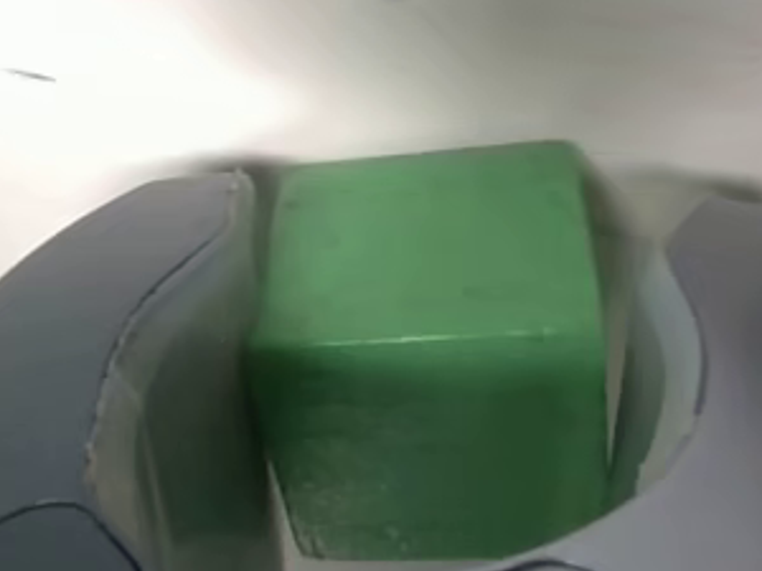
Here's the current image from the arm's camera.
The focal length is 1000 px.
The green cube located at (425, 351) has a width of 4.0cm.
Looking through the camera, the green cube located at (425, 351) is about 11.1cm away.
